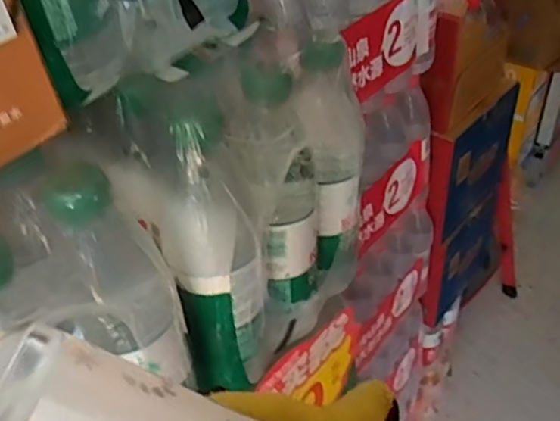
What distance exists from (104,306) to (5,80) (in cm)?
12.5

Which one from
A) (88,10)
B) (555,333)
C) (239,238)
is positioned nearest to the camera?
(88,10)

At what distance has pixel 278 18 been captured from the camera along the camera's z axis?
554 millimetres

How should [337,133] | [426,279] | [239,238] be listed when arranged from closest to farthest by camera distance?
[239,238], [337,133], [426,279]

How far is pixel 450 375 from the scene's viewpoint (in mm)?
1691

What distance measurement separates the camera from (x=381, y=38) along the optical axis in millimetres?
670

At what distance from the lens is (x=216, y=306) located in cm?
38.1

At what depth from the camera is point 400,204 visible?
856mm

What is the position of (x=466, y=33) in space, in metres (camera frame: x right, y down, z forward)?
(0.271, -0.257, 0.841)

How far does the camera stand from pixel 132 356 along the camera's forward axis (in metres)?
0.334

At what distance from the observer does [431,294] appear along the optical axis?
1097 millimetres

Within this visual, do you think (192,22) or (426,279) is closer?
(192,22)

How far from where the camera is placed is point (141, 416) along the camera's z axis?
0.156 meters

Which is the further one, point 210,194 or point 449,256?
point 449,256

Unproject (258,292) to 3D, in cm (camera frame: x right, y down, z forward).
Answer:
(-1.5, 5.6, 39.5)

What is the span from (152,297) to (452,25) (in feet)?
2.054

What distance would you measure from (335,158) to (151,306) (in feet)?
0.597

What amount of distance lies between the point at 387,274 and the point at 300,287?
0.512 meters

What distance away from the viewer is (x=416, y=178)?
878mm

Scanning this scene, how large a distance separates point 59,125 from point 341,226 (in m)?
0.235

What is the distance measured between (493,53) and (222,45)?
2.082ft

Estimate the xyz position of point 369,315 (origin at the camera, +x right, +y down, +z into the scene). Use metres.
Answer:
(0.139, 0.163, 0.898)

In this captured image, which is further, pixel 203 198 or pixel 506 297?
pixel 506 297
